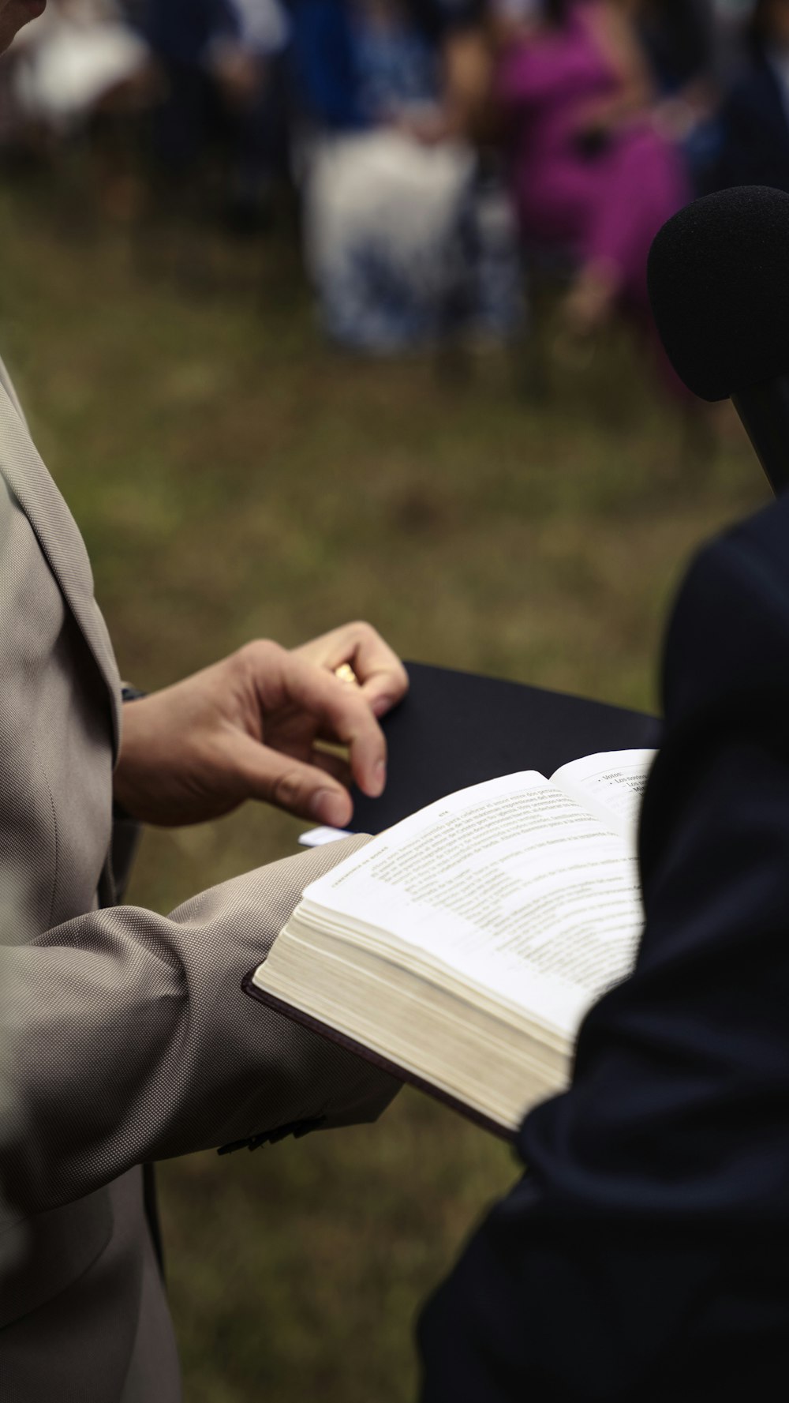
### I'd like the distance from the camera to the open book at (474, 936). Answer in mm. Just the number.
841

